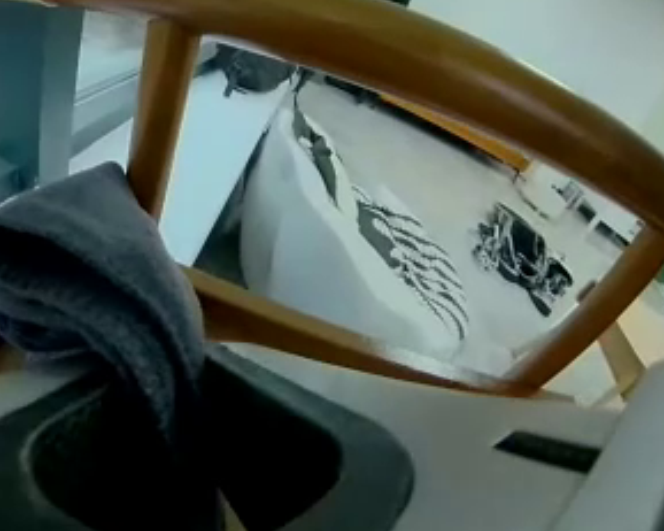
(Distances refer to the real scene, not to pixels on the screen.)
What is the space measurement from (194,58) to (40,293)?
0.096 metres

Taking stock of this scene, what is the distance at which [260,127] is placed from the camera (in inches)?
38.21

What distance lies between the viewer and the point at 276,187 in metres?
0.834

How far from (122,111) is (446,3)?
3032 mm

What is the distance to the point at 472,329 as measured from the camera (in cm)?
154.1

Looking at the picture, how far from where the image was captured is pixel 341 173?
1008 millimetres

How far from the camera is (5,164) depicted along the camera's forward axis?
1.106ft

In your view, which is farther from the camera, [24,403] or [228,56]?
[228,56]

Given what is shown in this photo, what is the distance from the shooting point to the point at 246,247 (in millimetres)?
925

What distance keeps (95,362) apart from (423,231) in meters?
1.473

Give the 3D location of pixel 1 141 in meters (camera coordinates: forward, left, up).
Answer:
(0.318, 0.462, 0.160)

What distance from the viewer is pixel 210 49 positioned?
103.5 cm

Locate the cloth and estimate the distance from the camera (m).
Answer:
[104, 293], 0.079 m

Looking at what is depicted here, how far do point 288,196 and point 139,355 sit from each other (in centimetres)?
75.2

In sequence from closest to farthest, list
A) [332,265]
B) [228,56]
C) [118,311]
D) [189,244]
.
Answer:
[118,311] < [189,244] < [332,265] < [228,56]

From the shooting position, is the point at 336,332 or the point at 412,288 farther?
the point at 412,288

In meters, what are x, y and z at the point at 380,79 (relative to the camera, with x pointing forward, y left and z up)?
(0.101, -0.018, 0.055)

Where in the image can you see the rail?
(407,60)

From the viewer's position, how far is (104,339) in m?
0.074
